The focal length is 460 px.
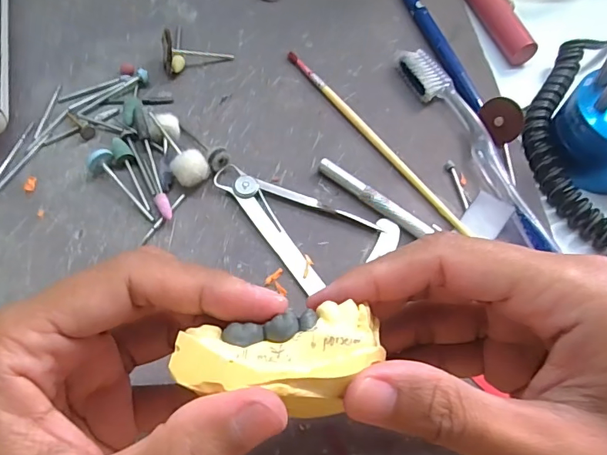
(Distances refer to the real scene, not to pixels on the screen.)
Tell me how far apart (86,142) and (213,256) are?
10.1 cm

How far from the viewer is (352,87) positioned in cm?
29.1

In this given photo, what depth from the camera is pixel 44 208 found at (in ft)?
0.769

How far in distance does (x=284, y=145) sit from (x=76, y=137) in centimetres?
11.5

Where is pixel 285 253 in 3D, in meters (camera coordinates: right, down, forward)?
(-0.009, 0.013, 0.228)

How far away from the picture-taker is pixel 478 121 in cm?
27.2

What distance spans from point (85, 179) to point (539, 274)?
0.218 metres

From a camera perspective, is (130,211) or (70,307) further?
(130,211)

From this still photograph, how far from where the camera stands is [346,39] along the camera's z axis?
31.4cm

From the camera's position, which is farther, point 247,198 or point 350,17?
point 350,17

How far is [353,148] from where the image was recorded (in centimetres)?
26.7

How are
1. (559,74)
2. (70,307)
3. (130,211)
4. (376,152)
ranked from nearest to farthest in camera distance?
(70,307), (130,211), (376,152), (559,74)

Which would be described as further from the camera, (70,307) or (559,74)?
(559,74)

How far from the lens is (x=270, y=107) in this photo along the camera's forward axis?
0.279 meters

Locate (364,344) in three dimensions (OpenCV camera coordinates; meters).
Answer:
(0.018, 0.035, 0.136)

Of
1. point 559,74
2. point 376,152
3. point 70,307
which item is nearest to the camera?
point 70,307

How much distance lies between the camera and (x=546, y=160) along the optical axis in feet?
0.854

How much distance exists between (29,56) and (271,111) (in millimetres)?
154

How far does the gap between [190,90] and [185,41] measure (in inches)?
1.65

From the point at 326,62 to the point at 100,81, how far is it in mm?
139

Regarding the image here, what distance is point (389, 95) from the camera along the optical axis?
0.950ft

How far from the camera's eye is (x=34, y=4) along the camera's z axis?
309 mm

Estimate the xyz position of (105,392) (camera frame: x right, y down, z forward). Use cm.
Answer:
(-6.8, 5.7, 15.4)
